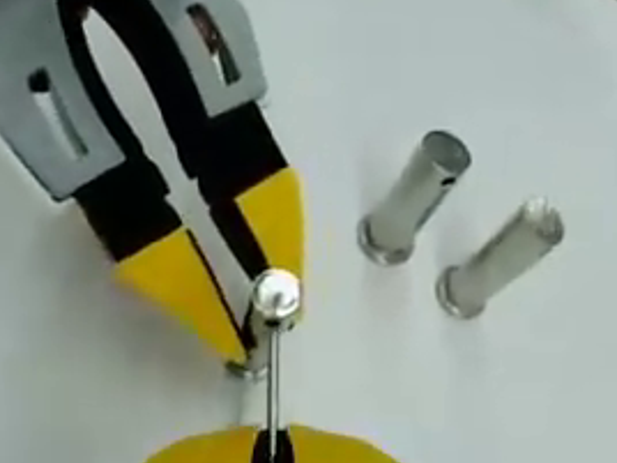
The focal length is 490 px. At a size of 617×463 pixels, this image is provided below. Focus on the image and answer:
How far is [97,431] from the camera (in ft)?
0.485

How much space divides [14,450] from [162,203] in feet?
0.347

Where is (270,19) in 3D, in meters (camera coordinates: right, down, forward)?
(-0.022, -0.131, 0.282)

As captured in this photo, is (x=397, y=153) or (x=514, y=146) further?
(x=514, y=146)

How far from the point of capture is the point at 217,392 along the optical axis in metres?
0.167

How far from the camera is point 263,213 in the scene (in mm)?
137

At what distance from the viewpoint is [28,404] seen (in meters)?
0.145

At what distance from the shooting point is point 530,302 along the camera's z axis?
219 millimetres

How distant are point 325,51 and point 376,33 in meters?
0.048

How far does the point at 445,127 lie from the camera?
26.7cm

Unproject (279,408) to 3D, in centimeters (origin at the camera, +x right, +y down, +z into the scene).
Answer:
(-0.9, 6.5, 17.0)

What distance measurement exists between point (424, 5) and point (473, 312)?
0.808ft

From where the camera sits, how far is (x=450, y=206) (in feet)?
0.779

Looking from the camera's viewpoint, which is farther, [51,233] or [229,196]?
[51,233]

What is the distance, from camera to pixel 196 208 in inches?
7.98

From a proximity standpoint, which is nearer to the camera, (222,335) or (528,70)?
(222,335)

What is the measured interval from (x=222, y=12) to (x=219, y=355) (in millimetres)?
118

